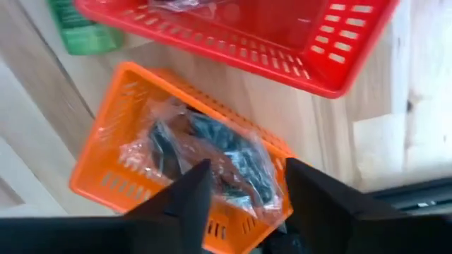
Operator: the orange basket at x=106, y=182 less than 9.2 inches from the end effector fingertips
Return a boolean.
Robot: true
